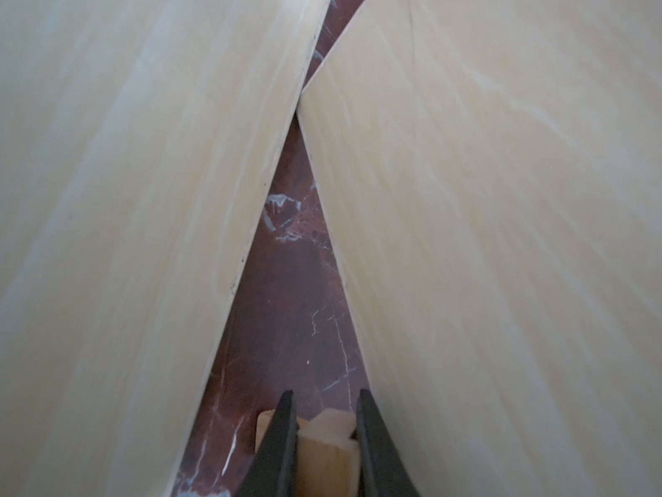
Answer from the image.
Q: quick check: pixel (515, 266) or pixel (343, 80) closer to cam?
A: pixel (515, 266)
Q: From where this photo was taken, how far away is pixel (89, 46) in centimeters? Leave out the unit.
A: 7.4
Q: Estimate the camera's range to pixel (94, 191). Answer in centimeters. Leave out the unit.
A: 7.6
